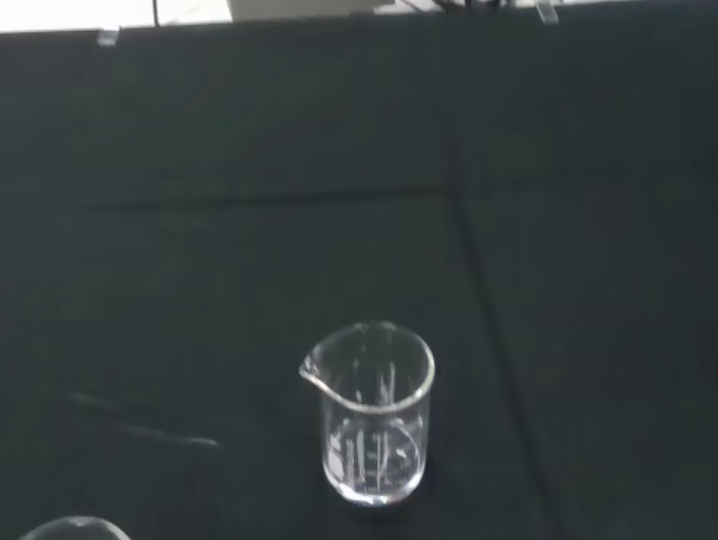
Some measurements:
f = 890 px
Question: How far does the camera sit from the spot at pixel column 638, row 524? [inches] Reply in plain English.
Answer: The camera is 21.3 inches from the spot at pixel column 638, row 524.

Question: Guess how far the spot at pixel column 655, row 169 is from the lens. [inches] Reply in plain English.
Answer: I'd estimate 31.7 inches.

Question: How far away from the viewer does the spot at pixel column 420, row 362 sit? [inches] Reply in plain English.
Answer: The spot at pixel column 420, row 362 sits about 20.4 inches away.

Question: closer to camera: the spot at pixel column 633, row 261 or the spot at pixel column 326, row 76? Reply in plain English.
Answer: The spot at pixel column 633, row 261 is closer.

Question: So is the spot at pixel column 689, row 133 further from the camera than 70 inches, would you say? (yes/no)
Answer: no

Question: If I'm looking through this camera, how far away is the spot at pixel column 176, row 198? [inches] Reply in plain English.
Answer: The spot at pixel column 176, row 198 sits about 30.8 inches away.

Question: What's the length of the vector from the spot at pixel column 638, row 524 to the spot at pixel column 633, row 261? [inches] Reply in plain English.
Answer: Roughly 9.5 inches.

